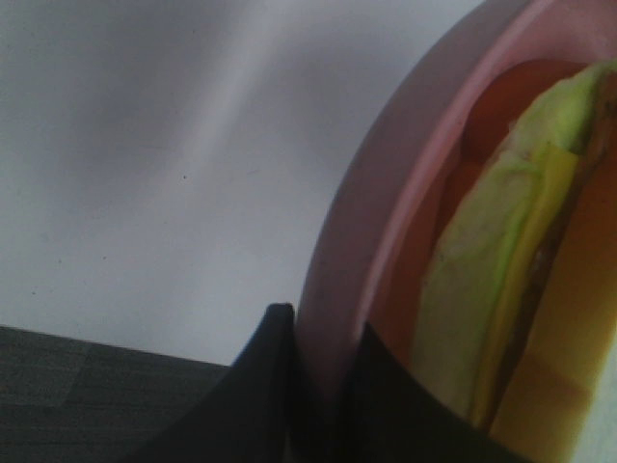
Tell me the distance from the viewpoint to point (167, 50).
229mm.
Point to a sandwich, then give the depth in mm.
(482, 309), 115mm
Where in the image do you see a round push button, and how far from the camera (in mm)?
Not in this picture.
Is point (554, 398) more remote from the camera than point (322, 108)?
No.
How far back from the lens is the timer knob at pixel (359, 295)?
No timer knob in view.
